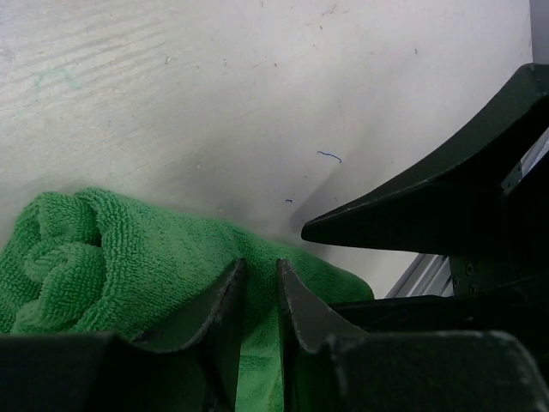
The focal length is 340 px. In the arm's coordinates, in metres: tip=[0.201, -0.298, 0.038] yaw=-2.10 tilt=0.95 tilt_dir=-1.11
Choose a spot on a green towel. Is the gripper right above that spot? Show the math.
Green towel: at (96, 259)
Where the gripper would land: (257, 262)
Offset right in the image ≈ -0.065 m
Offset up in the image ≈ 0.012 m
Image right, in the arm's axes = (cos(yaw), sin(yaw)) = (cos(-2.10), sin(-2.10)) = (-0.505, -0.863)
Image up, in the arm's axes = (-sin(yaw), cos(yaw)) = (0.863, -0.505)
Move = offset right × image right + offset up × image up = -0.065 × (-0.505, -0.863) + 0.012 × (0.863, -0.505) = (0.043, 0.050) m
Goal = tip + move = (0.201, -0.298) + (0.043, 0.050) = (0.244, -0.248) m
Length of the move = √(0.043² + 0.050²) = 0.066 m
Lined up (within 0.02 m)? 0.066 ≥ 0.02, so no
